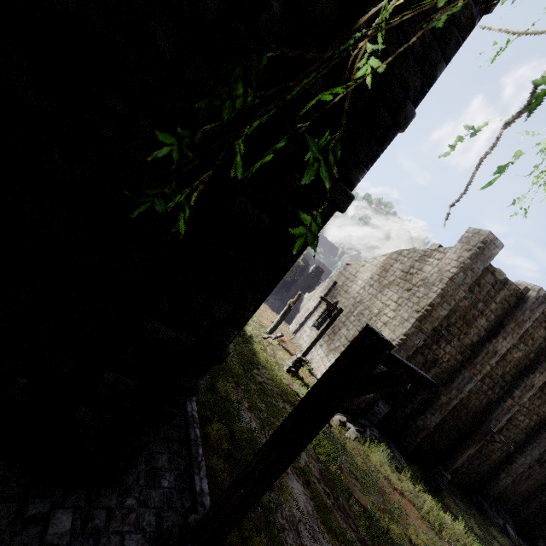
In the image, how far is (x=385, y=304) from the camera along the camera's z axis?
56.6 ft

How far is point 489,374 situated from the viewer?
1661 centimetres

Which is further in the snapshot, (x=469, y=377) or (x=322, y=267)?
(x=322, y=267)

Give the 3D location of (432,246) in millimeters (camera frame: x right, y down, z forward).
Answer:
(9677, -1626, 16516)

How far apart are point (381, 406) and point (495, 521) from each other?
932cm

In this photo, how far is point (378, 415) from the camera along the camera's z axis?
1853 cm

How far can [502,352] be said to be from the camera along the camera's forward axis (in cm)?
1573

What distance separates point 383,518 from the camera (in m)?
9.77

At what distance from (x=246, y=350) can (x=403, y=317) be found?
876 centimetres

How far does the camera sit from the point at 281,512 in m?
7.18

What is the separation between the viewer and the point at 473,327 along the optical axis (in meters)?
15.4

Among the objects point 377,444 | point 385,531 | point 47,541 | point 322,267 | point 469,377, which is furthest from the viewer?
point 322,267

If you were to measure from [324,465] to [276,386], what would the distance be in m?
3.89

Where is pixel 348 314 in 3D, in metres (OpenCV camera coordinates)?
(5.46, 2.99, 19.73)

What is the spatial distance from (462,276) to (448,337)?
3710 mm

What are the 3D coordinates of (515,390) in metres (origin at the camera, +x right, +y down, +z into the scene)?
(14.92, 7.21, 16.78)

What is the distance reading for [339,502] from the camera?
8.91m

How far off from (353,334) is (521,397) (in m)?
10.9

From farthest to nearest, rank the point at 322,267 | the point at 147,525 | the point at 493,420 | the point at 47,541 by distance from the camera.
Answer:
the point at 322,267 > the point at 493,420 > the point at 147,525 > the point at 47,541

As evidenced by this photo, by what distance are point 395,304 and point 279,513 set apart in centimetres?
1258

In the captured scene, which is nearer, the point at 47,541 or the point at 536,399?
the point at 47,541

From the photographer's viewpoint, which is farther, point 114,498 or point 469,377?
point 469,377

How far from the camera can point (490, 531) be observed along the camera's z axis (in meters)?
15.8
